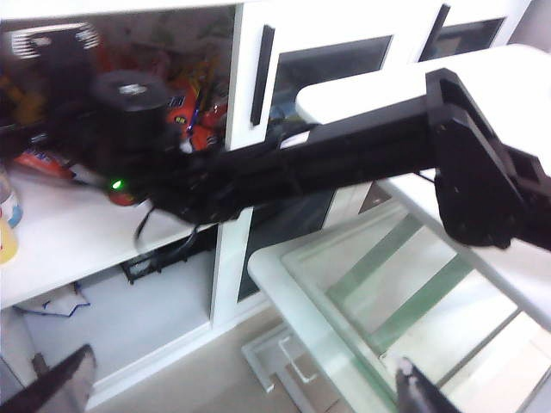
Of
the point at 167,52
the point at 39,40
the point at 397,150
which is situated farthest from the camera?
the point at 167,52

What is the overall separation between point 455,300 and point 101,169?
749mm

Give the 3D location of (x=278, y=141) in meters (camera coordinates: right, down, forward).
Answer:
(-0.004, -0.061, 0.357)

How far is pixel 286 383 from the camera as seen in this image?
102.8cm

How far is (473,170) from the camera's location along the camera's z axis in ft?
0.913

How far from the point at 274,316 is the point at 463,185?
0.962 m

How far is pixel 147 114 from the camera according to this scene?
12.91 inches

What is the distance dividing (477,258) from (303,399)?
76.3cm

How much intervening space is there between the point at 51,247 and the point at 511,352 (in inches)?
34.03

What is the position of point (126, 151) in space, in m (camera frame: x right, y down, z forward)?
(-0.136, -0.049, 0.340)

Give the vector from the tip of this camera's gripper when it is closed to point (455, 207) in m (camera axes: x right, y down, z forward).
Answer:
(0.136, -0.038, 0.193)

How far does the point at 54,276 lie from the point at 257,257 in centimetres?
37.2

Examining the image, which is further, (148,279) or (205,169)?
(148,279)

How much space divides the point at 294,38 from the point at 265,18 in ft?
0.211

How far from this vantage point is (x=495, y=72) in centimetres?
74.8

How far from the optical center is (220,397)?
0.990m

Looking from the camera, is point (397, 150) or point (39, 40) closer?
point (397, 150)

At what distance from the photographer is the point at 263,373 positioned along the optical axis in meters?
1.034

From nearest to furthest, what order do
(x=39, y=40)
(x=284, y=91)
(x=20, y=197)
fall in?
(x=39, y=40)
(x=284, y=91)
(x=20, y=197)

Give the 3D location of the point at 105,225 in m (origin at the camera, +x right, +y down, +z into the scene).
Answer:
(-0.318, 0.033, 0.703)

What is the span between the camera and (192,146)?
82.1cm

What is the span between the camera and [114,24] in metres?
0.940

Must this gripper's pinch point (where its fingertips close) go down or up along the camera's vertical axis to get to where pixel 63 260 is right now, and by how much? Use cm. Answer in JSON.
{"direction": "down", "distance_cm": 4.8}

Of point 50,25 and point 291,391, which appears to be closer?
point 50,25

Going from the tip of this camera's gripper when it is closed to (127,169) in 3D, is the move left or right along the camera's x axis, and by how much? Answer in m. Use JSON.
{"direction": "left", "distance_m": 0.130}

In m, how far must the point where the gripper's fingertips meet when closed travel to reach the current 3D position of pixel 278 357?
1.044

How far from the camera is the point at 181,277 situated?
1.115 m
